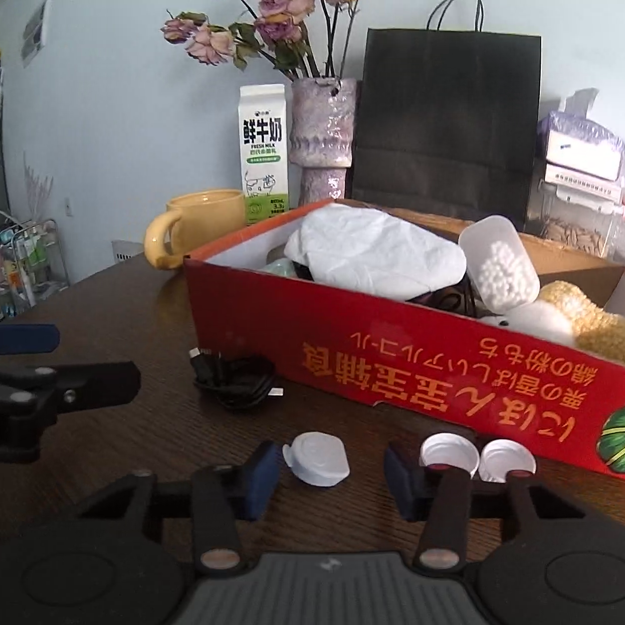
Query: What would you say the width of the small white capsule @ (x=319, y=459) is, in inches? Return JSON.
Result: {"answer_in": 1.0}
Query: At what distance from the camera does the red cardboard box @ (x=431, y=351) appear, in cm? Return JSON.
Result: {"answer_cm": 17.3}
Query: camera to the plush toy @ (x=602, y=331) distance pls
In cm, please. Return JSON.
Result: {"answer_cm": 20.5}
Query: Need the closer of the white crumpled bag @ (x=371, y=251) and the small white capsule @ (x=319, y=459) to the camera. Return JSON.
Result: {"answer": "small white capsule"}
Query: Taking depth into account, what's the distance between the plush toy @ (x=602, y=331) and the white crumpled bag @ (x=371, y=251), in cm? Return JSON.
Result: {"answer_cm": 16.8}
